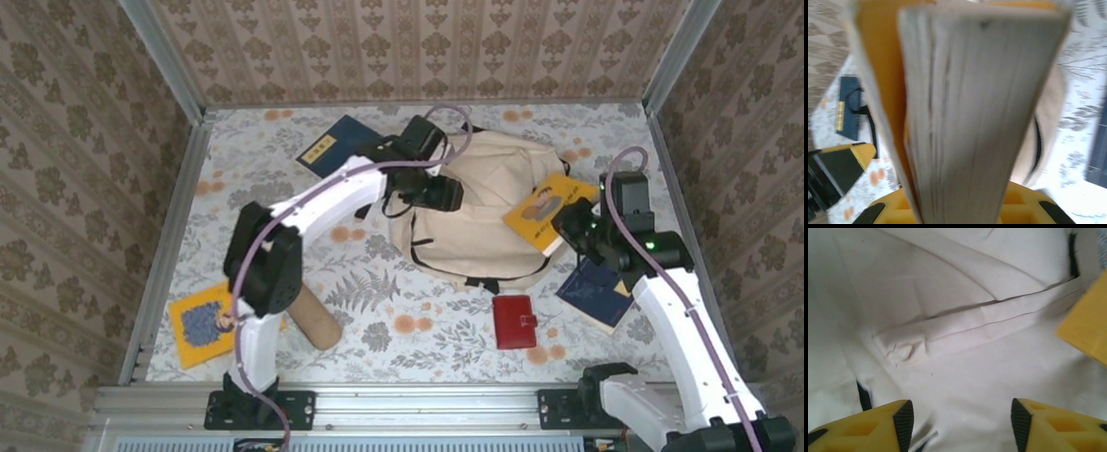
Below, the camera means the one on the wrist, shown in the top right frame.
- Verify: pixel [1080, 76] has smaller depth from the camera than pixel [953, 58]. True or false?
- false
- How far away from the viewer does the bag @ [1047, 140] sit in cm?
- roughly 24.2 cm
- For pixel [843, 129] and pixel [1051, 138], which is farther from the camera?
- pixel [843, 129]
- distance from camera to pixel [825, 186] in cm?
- roughly 20.5 cm
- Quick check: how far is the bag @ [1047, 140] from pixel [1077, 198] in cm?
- roughly 7.7 cm
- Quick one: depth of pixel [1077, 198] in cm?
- roughly 22.2 cm
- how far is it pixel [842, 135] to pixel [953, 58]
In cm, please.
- roughly 64.1 cm
